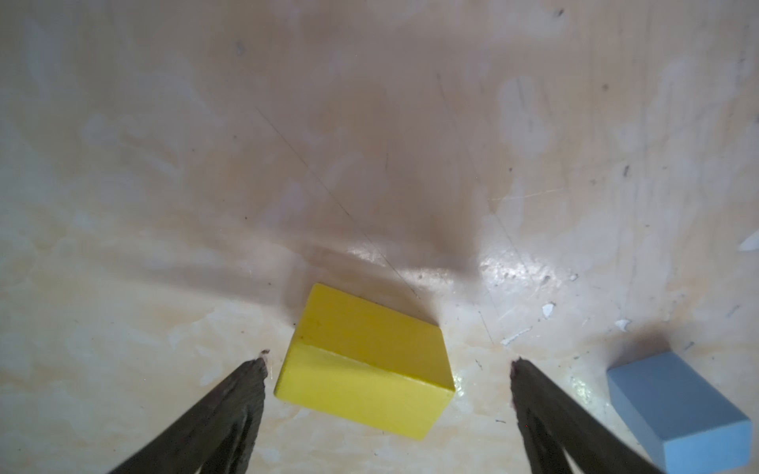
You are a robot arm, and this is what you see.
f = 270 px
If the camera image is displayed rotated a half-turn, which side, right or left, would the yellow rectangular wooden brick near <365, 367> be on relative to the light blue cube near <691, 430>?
right
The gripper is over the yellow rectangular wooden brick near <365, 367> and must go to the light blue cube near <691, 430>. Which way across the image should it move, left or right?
right
